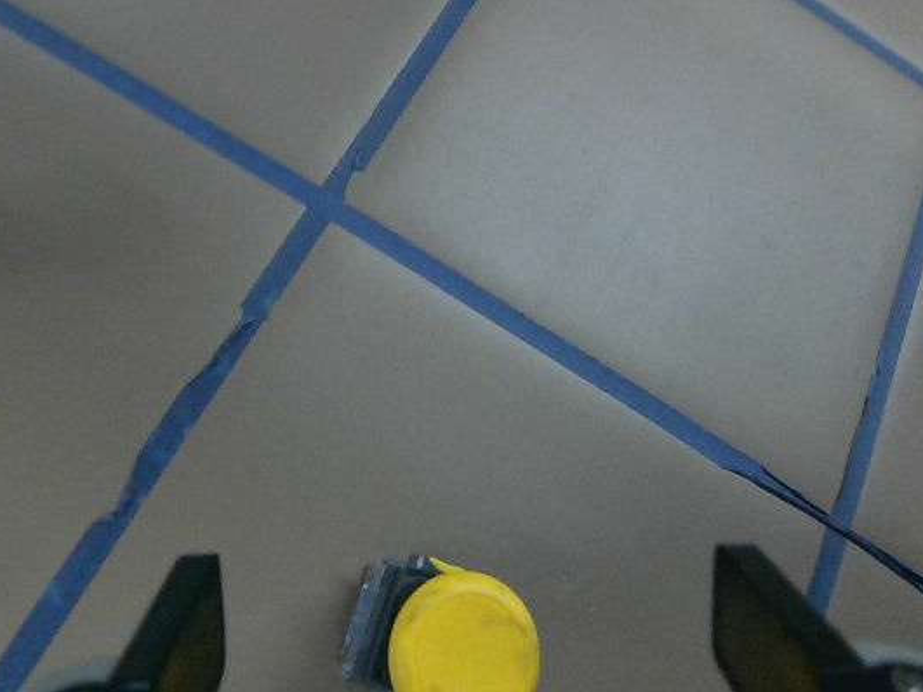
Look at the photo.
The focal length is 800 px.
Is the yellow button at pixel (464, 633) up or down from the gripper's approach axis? To aim directly at the yellow button at pixel (464, 633), the end effector must shift, in its own frame, down.
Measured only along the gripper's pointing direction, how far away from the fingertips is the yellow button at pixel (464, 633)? In the pointing direction, the distance still to close between the jaws and the yellow button at pixel (464, 633) is 0.042 metres.
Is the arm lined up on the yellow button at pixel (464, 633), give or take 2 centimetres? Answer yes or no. No
